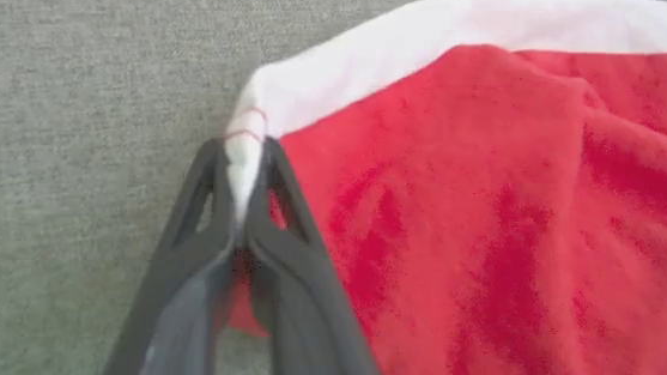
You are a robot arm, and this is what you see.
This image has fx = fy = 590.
<question>For this image, determine the depth of the garment at (x=595, y=231).
A. 0.159 meters
B. 0.077 meters</question>
<answer>A</answer>
<question>I'd like to know the distance between the garment at (x=595, y=231) and the surface at (x=119, y=304).
A. 0.116 meters
B. 0.060 meters</question>
<answer>A</answer>
<question>Would you say the surface at (x=274, y=41) sits under 0.08 meters away from the camera?
A. Yes
B. No</question>
<answer>B</answer>
<question>Find the distance between the surface at (x=8, y=152) and the surface at (x=380, y=70).
A. 0.064 meters
B. 0.045 meters
C. 0.132 meters
D. 0.092 meters</question>
<answer>D</answer>
<question>What's the camera depth reading for the surface at (x=480, y=141)?
A. 0.231 meters
B. 0.102 meters
C. 0.068 meters
D. 0.154 meters</question>
<answer>D</answer>
<question>From where this photo was taken, how far away is the surface at (x=406, y=113)?
A. 0.154 meters
B. 0.101 meters</question>
<answer>A</answer>
